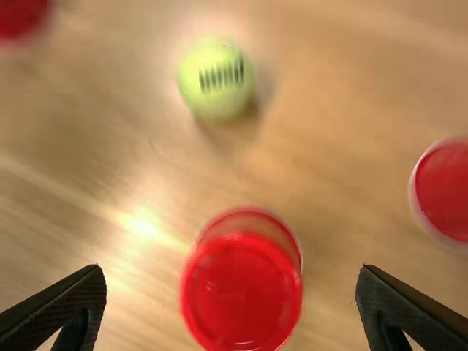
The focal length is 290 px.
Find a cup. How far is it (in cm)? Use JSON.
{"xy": [241, 296], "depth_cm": 13.4}
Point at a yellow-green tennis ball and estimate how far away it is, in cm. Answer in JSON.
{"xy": [216, 74], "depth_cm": 21.0}
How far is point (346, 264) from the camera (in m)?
0.240
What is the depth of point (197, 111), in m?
0.246
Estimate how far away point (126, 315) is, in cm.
25.1
